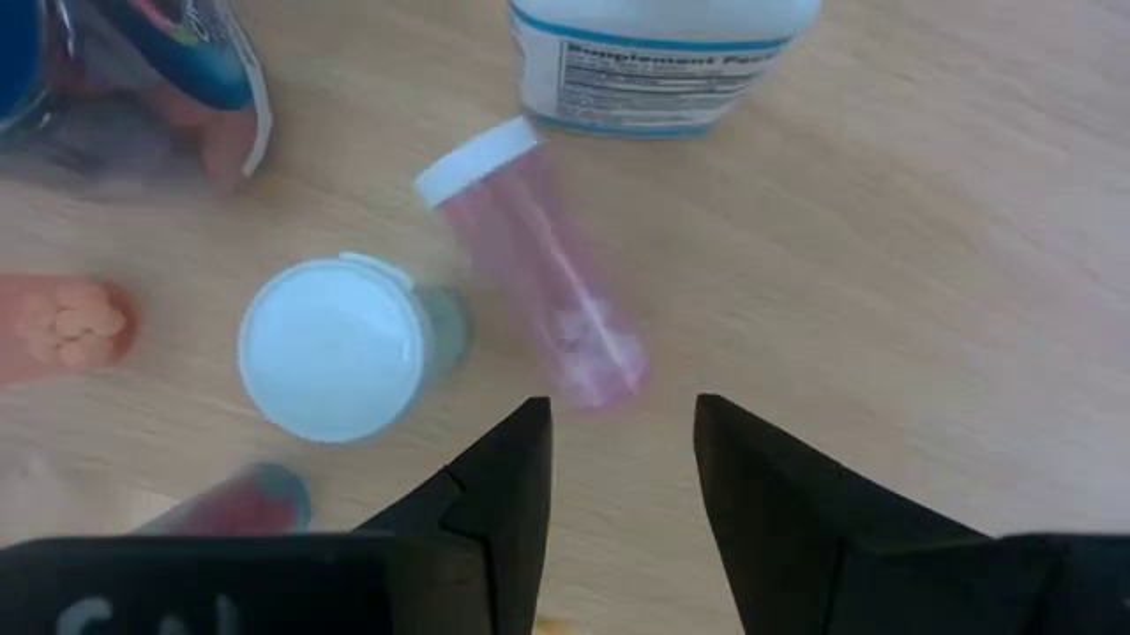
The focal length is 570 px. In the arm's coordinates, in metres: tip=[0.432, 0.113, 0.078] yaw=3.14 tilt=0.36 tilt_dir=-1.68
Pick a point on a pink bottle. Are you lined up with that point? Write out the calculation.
Pink bottle: at (574, 323)
Spot straight below the gripper: (606, 401)
Gap right in the picture ≈ -0.008 m
Gap up in the picture ≈ 0.019 m
Picture right, in the arm's axes = (cos(yaw), sin(yaw)) = (cos(3.14), sin(3.14)) = (-1.000, 0.002)
Picture up, in the arm's axes = (-sin(yaw), cos(yaw)) = (-0.002, -1.000)
Move = gap right * picture right + gap up * picture up = -0.008 * (-1.000, 0.002) + 0.019 * (-0.002, -1.000) = (0.008, -0.019) m
New position = tip + move = (0.432, 0.113) + (0.008, -0.019) = (0.440, 0.094) m
Distance to move = sqrt(0.008^2 + (-0.019)^2) = 0.021 m
Lined up (within 0.02 m)? 0.021 >= 0.02, so no
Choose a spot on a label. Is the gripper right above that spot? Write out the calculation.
Label: at (610, 85)
Spot straight below the gripper: (606, 401)
Gap right in the picture ≈ -0.003 m
Gap up in the picture ≈ 0.062 m
Picture right, in the arm's axes = (cos(yaw), sin(yaw)) = (cos(3.14), sin(3.14)) = (-1.000, 0.002)
Picture up, in the arm's axes = (-sin(yaw), cos(yaw)) = (-0.002, -1.000)
Move = gap right * picture right + gap up * picture up = -0.003 * (-1.000, 0.002) + 0.062 * (-0.002, -1.000) = (0.003, -0.062) m
New position = tip + move = (0.432, 0.113) + (0.003, -0.062) = (0.435, 0.051) m
Distance to move = sqrt(0.003^2 + (-0.062)^2) = 0.062 m
Lined up (within 0.02 m)? 0.062 >= 0.02, so no
